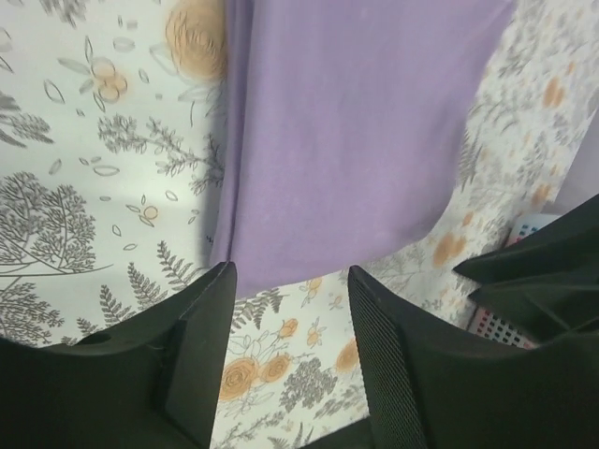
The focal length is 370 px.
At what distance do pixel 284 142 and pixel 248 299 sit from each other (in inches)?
4.68

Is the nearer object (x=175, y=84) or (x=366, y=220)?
(x=175, y=84)

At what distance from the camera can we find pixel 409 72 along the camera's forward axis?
25.7 cm

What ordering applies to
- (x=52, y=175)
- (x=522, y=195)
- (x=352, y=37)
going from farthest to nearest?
1. (x=522, y=195)
2. (x=352, y=37)
3. (x=52, y=175)

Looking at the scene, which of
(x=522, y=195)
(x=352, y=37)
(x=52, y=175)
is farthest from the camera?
(x=522, y=195)

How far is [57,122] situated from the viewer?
156 mm

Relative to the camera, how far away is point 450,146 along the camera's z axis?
313 millimetres

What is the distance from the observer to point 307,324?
32.0 cm

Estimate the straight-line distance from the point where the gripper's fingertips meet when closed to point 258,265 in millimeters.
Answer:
79

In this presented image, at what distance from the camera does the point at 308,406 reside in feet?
1.217

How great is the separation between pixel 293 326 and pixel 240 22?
0.227m

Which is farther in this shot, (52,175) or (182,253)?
(182,253)

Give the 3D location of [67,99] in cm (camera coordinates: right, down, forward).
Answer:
(-9.6, -5.5, 15.6)

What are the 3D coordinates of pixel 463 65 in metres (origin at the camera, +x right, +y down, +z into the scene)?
(0.136, -0.130, 0.289)

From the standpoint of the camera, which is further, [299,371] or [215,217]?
[299,371]

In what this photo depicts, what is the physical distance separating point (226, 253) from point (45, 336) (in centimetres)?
10.1

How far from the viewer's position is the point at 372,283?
11.9 centimetres

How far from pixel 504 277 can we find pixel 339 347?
6.73 inches

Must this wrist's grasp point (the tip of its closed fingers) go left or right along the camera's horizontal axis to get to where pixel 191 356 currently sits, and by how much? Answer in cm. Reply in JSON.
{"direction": "left", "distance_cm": 2.5}

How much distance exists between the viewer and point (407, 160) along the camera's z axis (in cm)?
28.3

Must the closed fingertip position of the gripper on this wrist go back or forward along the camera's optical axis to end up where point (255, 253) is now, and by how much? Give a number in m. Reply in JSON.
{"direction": "forward", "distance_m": 0.071}

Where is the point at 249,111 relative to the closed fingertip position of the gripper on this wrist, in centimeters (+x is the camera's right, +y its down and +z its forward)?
(-2.1, -7.9, 4.2)

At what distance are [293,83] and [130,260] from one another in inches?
5.13

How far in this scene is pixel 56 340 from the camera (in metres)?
0.188

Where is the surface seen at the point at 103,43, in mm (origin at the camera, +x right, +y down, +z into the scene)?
(-81, -80, 156)

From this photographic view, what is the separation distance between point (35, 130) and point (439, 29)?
25.9cm

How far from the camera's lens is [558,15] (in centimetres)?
41.8
